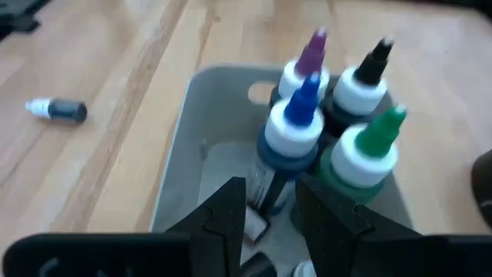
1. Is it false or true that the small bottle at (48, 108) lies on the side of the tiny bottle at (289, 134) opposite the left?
false
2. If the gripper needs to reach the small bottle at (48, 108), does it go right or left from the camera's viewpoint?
left
